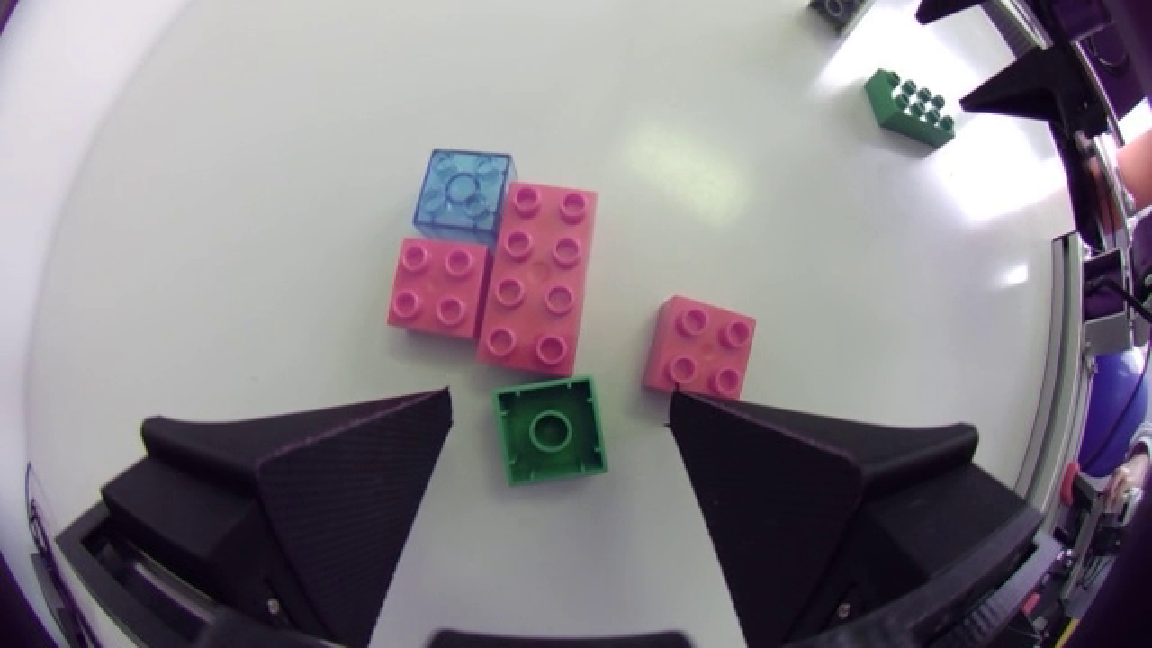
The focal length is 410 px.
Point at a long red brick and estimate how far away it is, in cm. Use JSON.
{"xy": [539, 279], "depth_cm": 13.2}
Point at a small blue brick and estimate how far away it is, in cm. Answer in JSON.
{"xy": [465, 189], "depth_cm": 14.0}
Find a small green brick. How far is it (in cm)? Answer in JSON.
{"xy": [551, 432], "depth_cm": 12.6}
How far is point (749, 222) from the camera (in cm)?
15.5
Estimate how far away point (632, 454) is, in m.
0.140
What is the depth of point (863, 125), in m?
0.165
